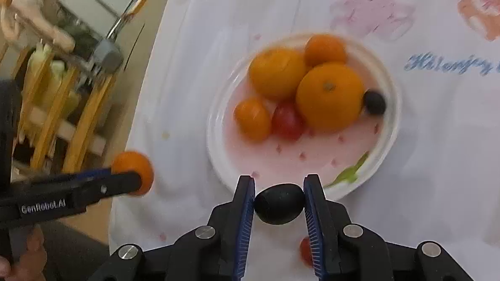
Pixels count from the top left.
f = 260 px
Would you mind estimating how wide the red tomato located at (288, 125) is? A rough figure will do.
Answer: 3 centimeters
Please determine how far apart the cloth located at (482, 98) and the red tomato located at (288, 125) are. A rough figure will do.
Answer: 19 centimeters
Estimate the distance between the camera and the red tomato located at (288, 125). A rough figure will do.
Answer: 24 centimeters
